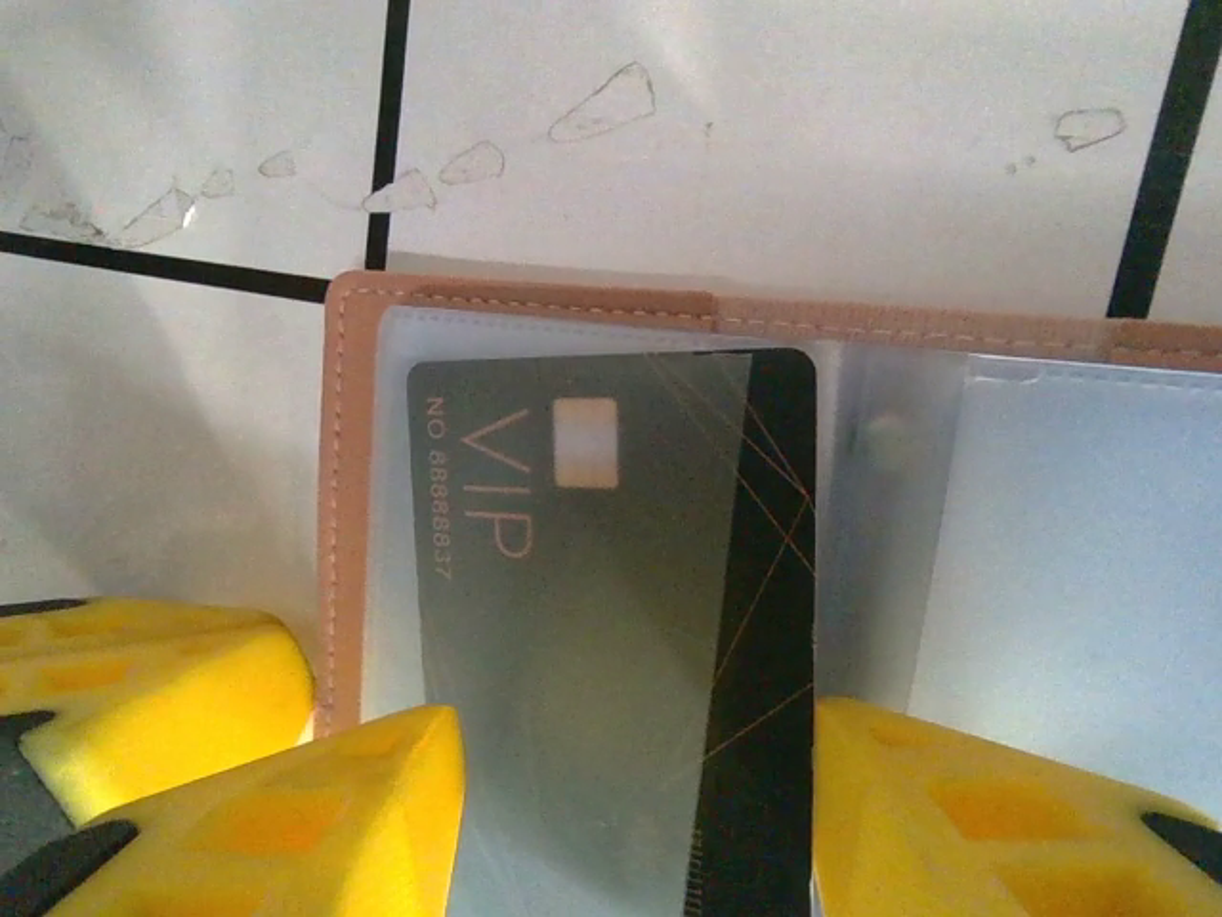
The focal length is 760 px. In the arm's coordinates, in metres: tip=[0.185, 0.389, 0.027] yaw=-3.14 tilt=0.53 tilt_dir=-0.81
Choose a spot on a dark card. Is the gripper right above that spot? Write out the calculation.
Dark card: at (575, 554)
Spot straight below the gripper: (642, 727)
Offset right in the image ~ -0.009 m
Offset up in the image ~ 0.023 m
Image right, in the arm's axes = (cos(yaw), sin(yaw)) = (cos(-3.14), sin(-3.14)) = (-1.000, -0.002)
Image up, in the arm's axes = (-sin(yaw), cos(yaw)) = (0.002, -1.000)
Move = offset right * image right + offset up * image up = -0.009 * (-1.000, -0.002) + 0.023 * (0.002, -1.000) = (0.009, -0.023) m
New position = tip + move = (0.185, 0.389) + (0.009, -0.023) = (0.194, 0.366) m
Distance to move = sqrt(0.009**2 + (-0.023)**2) = 0.025 m
Lined up (within 0.02 m)? 0.025 >= 0.02, so no
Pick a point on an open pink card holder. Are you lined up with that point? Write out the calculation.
Open pink card holder: at (354, 480)
Spot straight below the gripper: (642, 727)
Offset right in the image ~ -0.047 m
Offset up in the image ~ 0.031 m
Image right, in the arm's axes = (cos(yaw), sin(yaw)) = (cos(-3.14), sin(-3.14)) = (-1.000, -0.002)
Image up, in the arm's axes = (-sin(yaw), cos(yaw)) = (0.002, -1.000)
Move = offset right * image right + offset up * image up = -0.047 * (-1.000, -0.002) + 0.031 * (0.002, -1.000) = (0.047, -0.031) m
New position = tip + move = (0.185, 0.389) + (0.047, -0.031) = (0.232, 0.358) m
Distance to move = sqrt(0.047**2 + (-0.031)**2) = 0.056 m
Lined up (within 0.02 m)? 0.056 >= 0.02, so no
